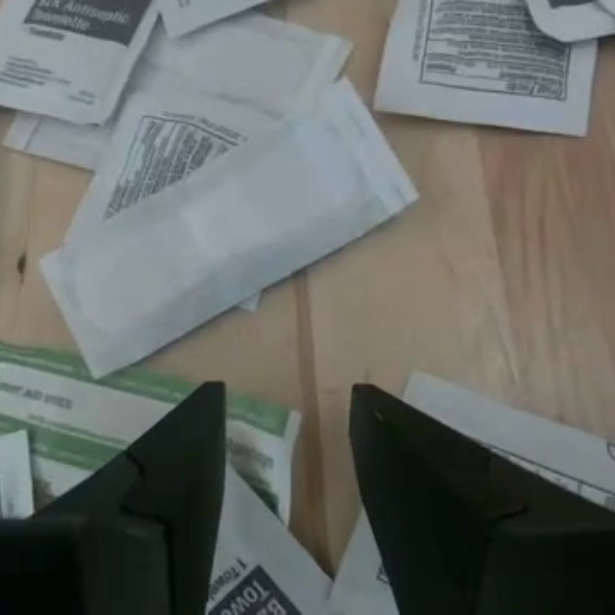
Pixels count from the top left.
- What sign is the narrow white-and-green strip packet at (36, 393)'s horizontal offset from centre if rightward counts as positive, positive or negative?
= negative
- Sweeping your gaze from the left side of the picture, which of the narrow white-and-green strip packet at (36, 393) or the plain white packet at (310, 187) would you notice later?
= the plain white packet
